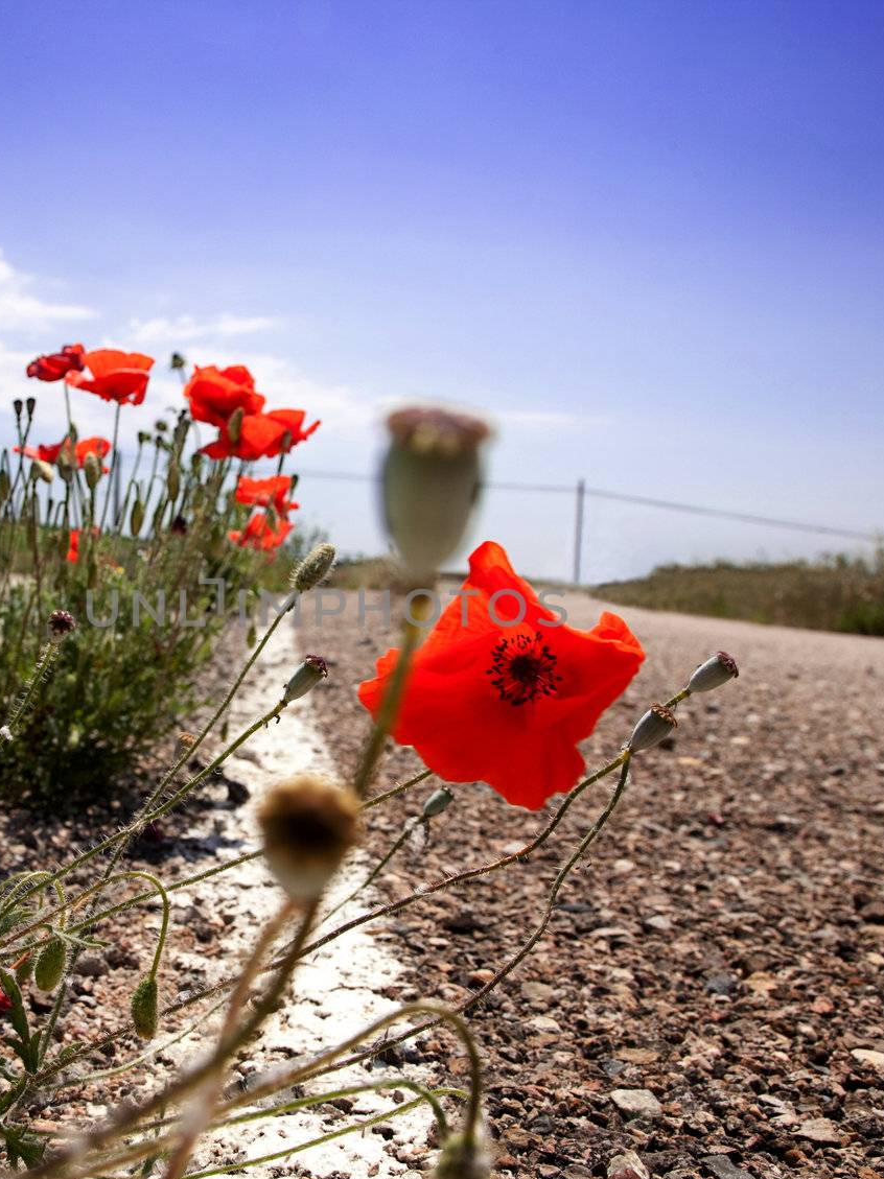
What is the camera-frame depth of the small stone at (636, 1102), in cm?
32.2
